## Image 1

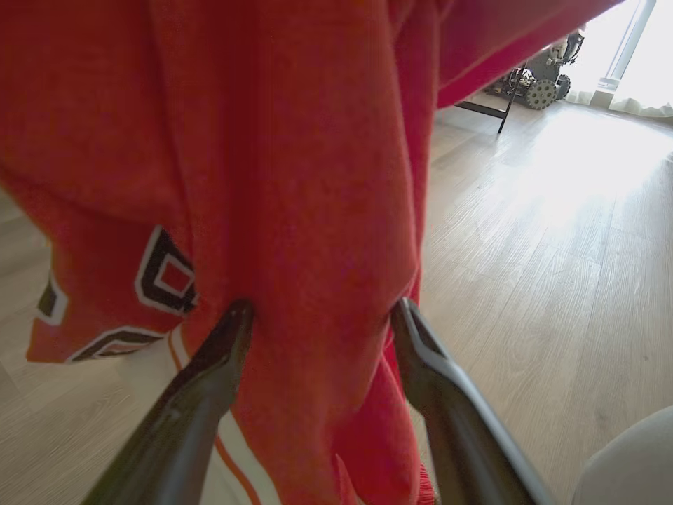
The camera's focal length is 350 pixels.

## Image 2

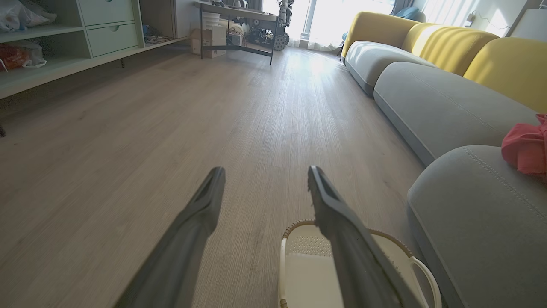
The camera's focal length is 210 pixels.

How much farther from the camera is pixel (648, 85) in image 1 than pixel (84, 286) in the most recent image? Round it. 100 inches
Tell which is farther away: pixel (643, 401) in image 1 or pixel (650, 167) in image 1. pixel (650, 167) in image 1
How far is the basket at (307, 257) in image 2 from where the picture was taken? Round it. about 20 inches
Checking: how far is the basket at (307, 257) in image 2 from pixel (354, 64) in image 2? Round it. about 91 inches
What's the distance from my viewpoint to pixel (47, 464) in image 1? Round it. about 20 inches
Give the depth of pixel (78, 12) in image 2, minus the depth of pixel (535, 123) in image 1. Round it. -58 inches
